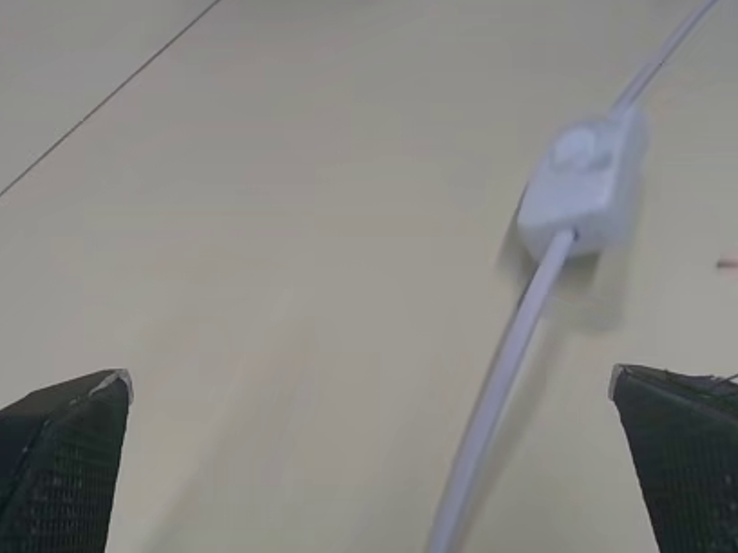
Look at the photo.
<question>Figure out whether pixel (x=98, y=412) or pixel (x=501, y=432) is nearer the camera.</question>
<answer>Pixel (x=98, y=412)</answer>
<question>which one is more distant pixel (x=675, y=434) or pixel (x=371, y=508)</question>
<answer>Pixel (x=371, y=508)</answer>
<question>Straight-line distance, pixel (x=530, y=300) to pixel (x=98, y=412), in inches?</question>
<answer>4.8 in</answer>
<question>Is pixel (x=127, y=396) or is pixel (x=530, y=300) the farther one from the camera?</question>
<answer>Pixel (x=530, y=300)</answer>
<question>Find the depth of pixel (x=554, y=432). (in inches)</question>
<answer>6.5 in</answer>
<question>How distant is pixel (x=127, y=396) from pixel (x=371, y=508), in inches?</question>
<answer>3.1 in</answer>
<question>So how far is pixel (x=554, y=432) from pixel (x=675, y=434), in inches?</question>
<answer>3.2 in</answer>
